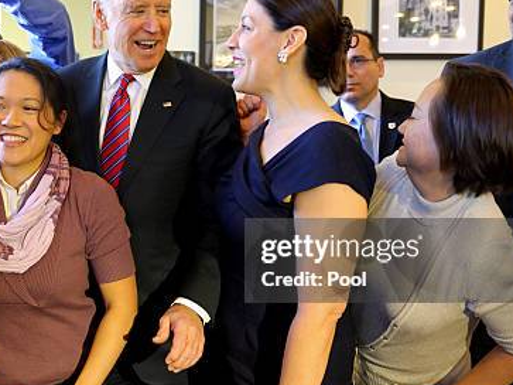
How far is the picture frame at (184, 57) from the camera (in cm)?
421.7
